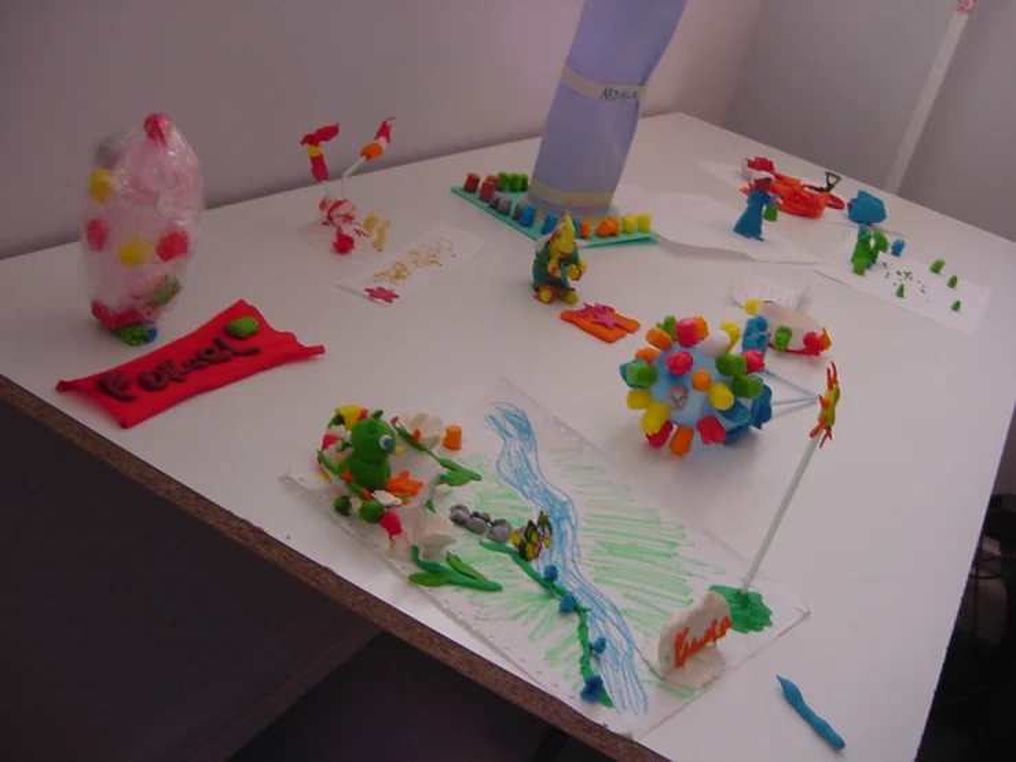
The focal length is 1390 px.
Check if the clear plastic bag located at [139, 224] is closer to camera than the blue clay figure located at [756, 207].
Yep.
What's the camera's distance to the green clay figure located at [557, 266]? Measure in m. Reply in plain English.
Measured from the camera, the green clay figure located at [557, 266] is 1.216 metres away.
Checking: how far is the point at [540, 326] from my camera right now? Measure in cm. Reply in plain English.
In this image, the depth of the point at [540, 326] is roughly 119.4 centimetres.
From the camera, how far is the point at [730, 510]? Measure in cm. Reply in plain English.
In this image, the depth of the point at [730, 510] is roughly 101.6 centimetres.
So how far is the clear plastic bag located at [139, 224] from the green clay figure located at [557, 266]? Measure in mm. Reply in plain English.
Taking depth into account, the clear plastic bag located at [139, 224] and the green clay figure located at [557, 266] are 383 millimetres apart.
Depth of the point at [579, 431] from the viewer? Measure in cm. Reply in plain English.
Seen from the camera, the point at [579, 431] lies at a depth of 105.6 centimetres.
